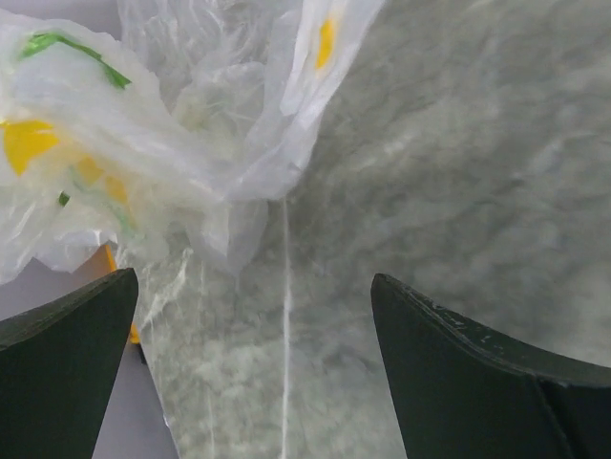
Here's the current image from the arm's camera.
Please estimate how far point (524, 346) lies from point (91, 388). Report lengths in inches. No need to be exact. 4 inches
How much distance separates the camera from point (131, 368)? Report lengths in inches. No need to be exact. 10 inches
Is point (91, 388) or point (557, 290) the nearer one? point (91, 388)
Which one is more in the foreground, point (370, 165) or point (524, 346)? point (524, 346)
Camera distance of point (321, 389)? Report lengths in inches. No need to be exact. 7 inches
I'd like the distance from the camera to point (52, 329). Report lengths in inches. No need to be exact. 3 inches
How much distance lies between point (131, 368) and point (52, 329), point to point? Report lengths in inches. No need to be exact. 7 inches
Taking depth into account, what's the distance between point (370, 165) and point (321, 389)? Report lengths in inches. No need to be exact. 4 inches
